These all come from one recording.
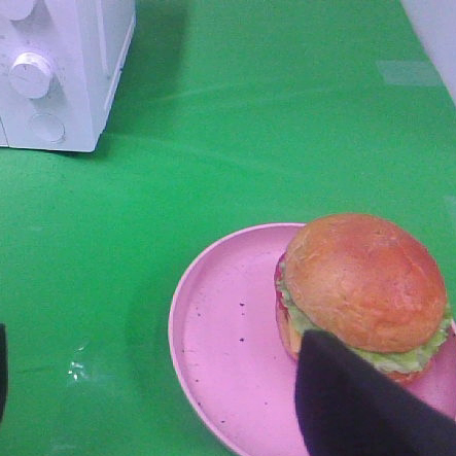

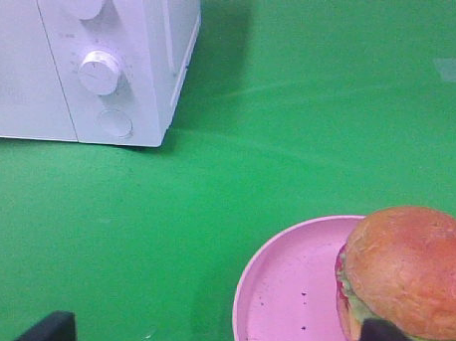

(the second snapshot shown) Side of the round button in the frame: left.
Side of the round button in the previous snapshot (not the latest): left.
